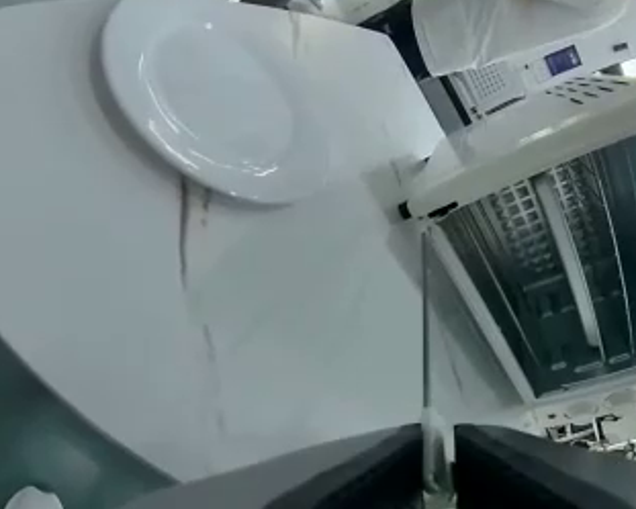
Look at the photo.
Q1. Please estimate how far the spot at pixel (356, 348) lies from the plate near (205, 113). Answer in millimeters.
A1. 151 mm

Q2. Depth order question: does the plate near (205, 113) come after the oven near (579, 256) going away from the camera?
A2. nope

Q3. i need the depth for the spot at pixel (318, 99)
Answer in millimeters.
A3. 258 mm

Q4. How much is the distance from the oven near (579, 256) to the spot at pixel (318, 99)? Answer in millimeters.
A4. 296 mm

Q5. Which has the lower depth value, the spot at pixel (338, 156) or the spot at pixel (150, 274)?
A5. the spot at pixel (150, 274)

